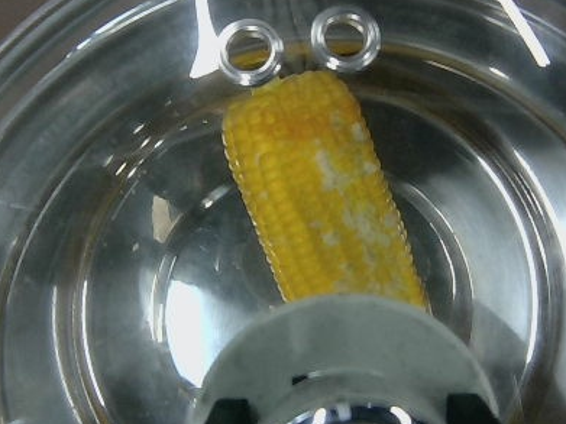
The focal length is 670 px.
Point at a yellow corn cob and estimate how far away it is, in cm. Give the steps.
Position in the image: (320, 190)
Opposite edges: (256, 230), (385, 181)
Span in pixels = √((385 - 256)² + (230 - 181)²) = 138 px
Physical span ≈ 4.9 cm
Depth = focal length × physical span / span in pixels = 670 × 4.9 / 138 = 23.8 cm
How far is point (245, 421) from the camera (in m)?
0.146
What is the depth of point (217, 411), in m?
0.146
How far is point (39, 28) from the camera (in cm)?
18.4
